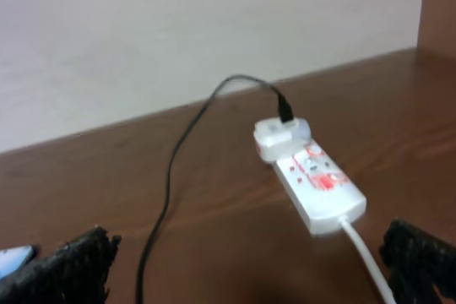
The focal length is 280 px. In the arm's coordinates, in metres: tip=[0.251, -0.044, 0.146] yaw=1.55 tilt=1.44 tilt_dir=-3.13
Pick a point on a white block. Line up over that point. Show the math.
White block: at (280, 136)
Going straight down, the gripper lands: below the picture
Error right in the picture ≈ 0.031 m
Error up in the picture ≈ 0.226 m
Picture right, in the arm's axes = (cos(yaw), sin(yaw)) = (cos(1.55), sin(1.55)) = (0.021, 1.000)
Picture up, in the arm's axes = (-sin(yaw), cos(yaw)) = (-1.000, 0.021)
Move = error right × picture right + error up × picture up = 0.031 × (0.021, 1.000) + 0.226 × (-1.000, 0.021) = (-0.225, 0.036) m
New position = tip + move = (0.251, -0.044) + (-0.225, 0.036) = (0.026, -0.008) m
Distance to move = √((-0.225)² + 0.036²) = 0.228 m
Already lined up (within 0.02 m)? 0.228 ≥ 0.02, so no
